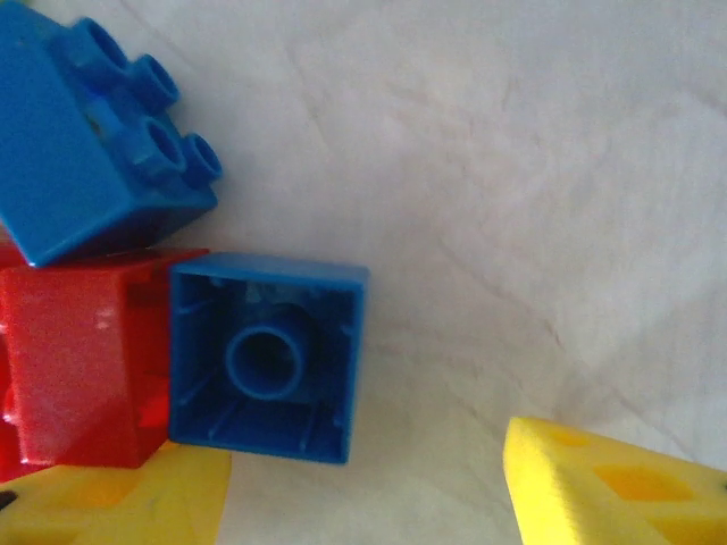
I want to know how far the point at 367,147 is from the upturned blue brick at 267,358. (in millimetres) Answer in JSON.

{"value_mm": 45}

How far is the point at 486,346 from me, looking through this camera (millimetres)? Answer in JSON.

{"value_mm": 93}

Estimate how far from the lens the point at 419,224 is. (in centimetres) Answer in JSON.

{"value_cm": 9.0}

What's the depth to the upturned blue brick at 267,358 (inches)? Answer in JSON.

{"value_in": 3.4}

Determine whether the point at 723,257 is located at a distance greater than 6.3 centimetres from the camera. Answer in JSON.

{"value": true}

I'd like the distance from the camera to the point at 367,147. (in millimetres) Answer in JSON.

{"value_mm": 88}

